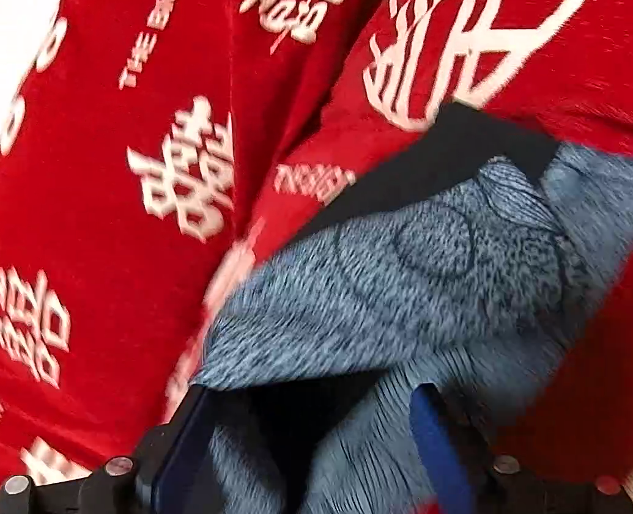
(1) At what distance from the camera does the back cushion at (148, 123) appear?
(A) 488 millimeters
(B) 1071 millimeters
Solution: (A) 488 millimeters
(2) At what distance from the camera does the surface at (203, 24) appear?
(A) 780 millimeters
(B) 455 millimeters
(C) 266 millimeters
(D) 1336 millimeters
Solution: (B) 455 millimeters
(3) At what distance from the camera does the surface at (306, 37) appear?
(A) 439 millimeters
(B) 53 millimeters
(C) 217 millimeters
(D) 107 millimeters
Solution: (A) 439 millimeters
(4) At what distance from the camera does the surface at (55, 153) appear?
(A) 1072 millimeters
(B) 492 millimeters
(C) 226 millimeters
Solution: (B) 492 millimeters
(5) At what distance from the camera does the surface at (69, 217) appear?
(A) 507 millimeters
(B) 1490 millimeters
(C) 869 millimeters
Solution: (A) 507 millimeters
